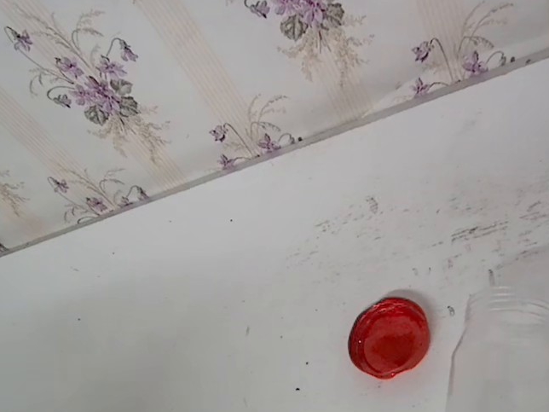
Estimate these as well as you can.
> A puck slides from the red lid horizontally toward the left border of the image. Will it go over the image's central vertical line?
yes
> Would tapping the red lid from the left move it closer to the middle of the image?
no
